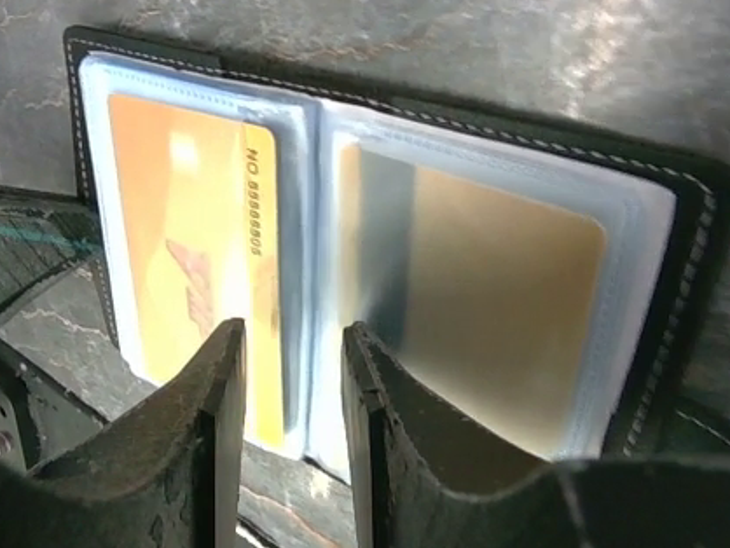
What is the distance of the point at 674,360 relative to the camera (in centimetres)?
11.5

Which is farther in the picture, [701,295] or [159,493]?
[701,295]

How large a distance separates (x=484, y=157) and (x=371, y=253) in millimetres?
33

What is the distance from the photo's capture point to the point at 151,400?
9.9 cm

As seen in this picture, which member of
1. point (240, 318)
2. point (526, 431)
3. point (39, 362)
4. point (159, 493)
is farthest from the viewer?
point (39, 362)

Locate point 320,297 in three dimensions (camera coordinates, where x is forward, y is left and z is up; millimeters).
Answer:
(154, 10, -5)

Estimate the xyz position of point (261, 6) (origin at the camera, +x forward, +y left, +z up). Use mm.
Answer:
(140, 22, 56)

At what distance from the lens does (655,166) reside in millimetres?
106

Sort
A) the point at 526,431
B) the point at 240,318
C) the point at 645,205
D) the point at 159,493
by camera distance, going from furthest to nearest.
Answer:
1. the point at 240,318
2. the point at 526,431
3. the point at 645,205
4. the point at 159,493

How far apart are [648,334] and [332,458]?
90 millimetres

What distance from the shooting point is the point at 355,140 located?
0.13 metres

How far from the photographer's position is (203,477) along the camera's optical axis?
0.08 meters

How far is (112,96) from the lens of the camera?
0.16 m

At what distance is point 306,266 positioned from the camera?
15.2 cm

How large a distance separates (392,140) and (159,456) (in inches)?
2.88

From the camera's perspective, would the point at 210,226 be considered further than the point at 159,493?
Yes

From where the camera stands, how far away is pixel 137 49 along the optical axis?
165mm

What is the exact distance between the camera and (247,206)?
15.0cm

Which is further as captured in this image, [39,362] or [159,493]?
[39,362]

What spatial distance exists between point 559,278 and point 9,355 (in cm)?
25.8

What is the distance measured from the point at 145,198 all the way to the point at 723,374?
0.426ft

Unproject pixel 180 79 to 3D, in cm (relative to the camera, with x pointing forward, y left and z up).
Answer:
(14.8, 4.1, 4.3)

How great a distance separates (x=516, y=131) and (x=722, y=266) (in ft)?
0.12
